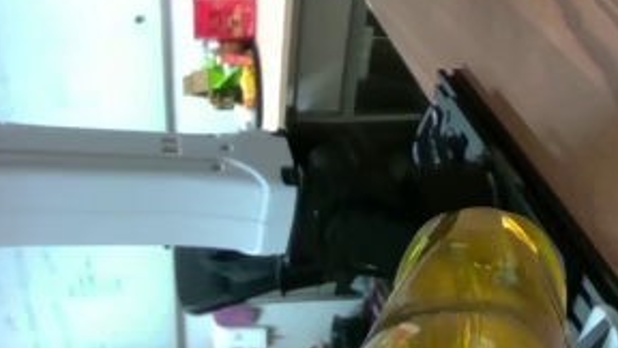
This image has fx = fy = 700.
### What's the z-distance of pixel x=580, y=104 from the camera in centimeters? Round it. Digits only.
39

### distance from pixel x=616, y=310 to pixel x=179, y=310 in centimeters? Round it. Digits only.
315

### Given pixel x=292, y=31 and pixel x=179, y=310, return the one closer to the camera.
pixel x=292, y=31

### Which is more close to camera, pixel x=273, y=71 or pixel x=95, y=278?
pixel x=273, y=71

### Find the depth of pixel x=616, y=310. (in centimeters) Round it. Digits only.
34

